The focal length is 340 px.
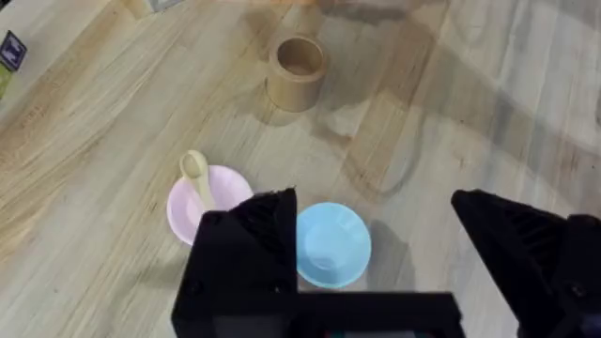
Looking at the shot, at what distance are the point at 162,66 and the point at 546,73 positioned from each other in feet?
1.554

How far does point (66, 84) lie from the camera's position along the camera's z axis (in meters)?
0.351

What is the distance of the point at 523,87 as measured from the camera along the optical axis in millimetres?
429

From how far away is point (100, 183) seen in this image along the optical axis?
0.322 meters

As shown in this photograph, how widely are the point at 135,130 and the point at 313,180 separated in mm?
186

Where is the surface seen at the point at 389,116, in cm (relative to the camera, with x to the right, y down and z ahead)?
(10.4, -6.3, 38.9)

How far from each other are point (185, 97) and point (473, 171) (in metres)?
0.324

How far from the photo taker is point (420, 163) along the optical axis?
373 millimetres

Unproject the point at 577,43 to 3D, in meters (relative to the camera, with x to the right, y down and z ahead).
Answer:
(0.384, -0.176, 0.468)

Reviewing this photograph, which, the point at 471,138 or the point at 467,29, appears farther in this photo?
the point at 467,29

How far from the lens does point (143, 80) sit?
1.197 feet

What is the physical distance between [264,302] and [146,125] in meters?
0.281

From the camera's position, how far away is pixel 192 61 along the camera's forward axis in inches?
14.98

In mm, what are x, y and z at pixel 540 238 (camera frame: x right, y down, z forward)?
(89, 24, 126)

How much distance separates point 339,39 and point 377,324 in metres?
0.376

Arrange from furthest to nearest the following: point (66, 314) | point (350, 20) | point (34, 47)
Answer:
point (350, 20) > point (34, 47) > point (66, 314)

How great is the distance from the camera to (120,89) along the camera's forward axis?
1.173ft

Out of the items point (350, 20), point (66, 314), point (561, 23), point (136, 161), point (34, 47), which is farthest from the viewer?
point (561, 23)

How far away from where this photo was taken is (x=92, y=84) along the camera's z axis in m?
0.355

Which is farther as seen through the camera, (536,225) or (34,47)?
(34,47)

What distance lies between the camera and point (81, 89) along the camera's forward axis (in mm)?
352

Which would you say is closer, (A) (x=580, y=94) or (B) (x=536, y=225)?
(B) (x=536, y=225)

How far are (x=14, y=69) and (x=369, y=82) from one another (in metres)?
0.376
